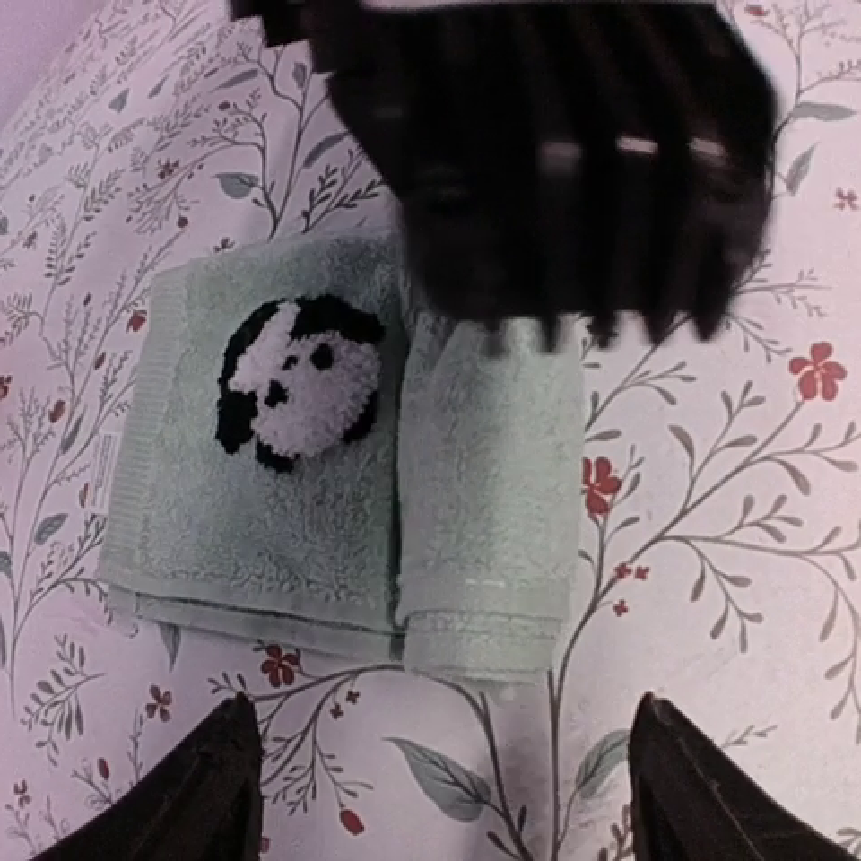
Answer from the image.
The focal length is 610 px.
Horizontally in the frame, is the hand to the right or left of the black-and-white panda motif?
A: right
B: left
A
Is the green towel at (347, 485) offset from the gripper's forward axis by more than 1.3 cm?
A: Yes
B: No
A
